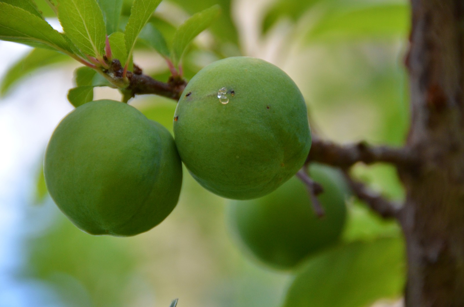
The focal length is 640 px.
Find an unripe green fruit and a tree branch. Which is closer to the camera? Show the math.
Unripe green fruit: pixel (242, 127), depth: about 16.2 cm
Tree branch: pixel (357, 154), depth: about 22.5 cm
Depths: 16.2 < 22.5
Closer: unripe green fruit
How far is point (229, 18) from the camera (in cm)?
28.7
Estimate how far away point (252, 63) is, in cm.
17.1
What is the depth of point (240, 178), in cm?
16.7
